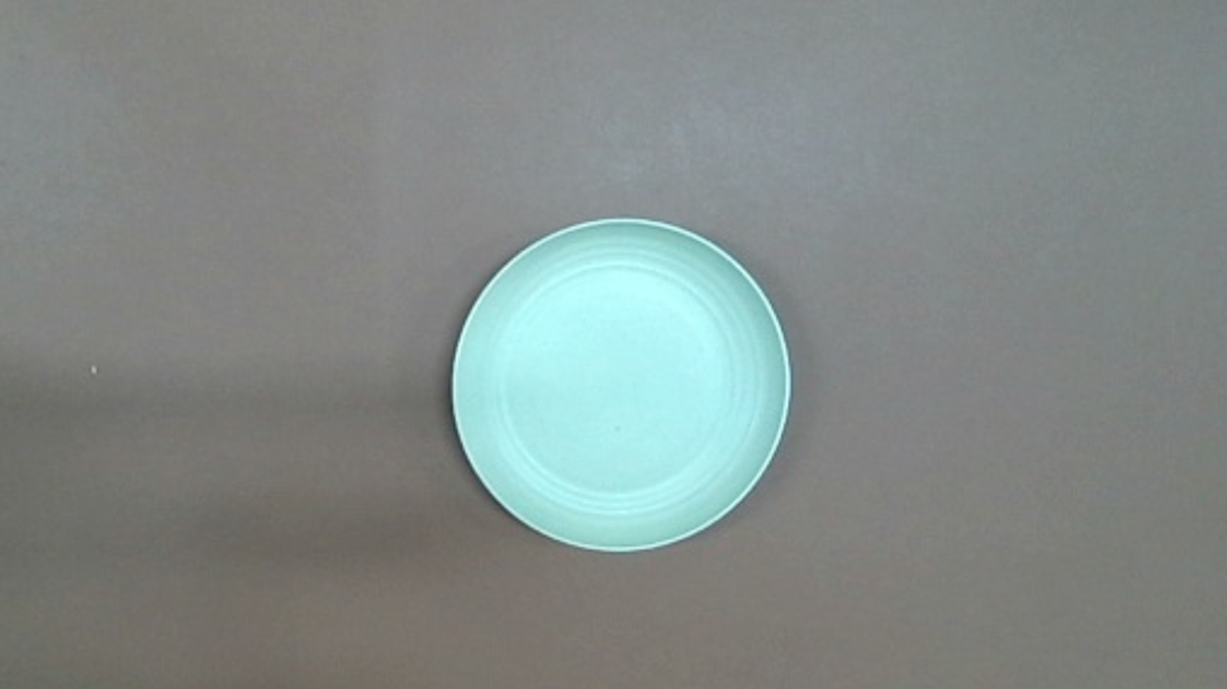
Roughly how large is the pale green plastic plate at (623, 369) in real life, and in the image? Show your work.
Actual size ≈ 22.3 cm
Opposite edges: (454, 385), (789, 385)
Apparent size = 789 - 454 = 335 px
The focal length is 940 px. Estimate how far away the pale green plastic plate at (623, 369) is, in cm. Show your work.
Depth = focal length * actual size / apparent size = 940 * 22.3 / 335 = 62.6 cm
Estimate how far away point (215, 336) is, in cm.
65.1
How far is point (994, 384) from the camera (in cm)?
62.9
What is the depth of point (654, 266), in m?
0.619
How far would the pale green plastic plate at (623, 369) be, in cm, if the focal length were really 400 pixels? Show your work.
Depth = focal length * actual size / apparent size = 400 * 22.3 / 335 = 26.6 cm
